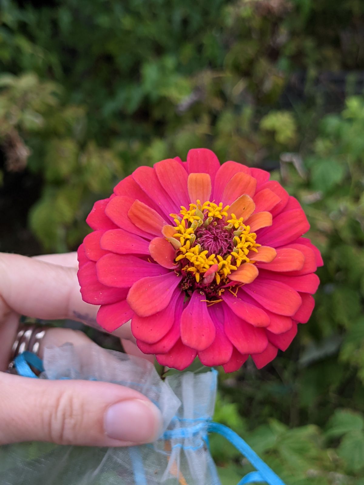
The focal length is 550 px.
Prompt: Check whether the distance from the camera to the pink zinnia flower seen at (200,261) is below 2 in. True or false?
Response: false

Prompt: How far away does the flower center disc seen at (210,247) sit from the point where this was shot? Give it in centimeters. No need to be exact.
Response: approximately 14 cm

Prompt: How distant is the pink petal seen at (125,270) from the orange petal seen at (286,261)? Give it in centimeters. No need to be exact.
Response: approximately 4 cm

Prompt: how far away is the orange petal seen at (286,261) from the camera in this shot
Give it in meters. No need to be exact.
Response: approximately 0.13 m

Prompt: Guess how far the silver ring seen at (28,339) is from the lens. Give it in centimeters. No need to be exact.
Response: approximately 17 cm

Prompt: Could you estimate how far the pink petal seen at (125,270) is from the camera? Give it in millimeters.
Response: approximately 130 mm

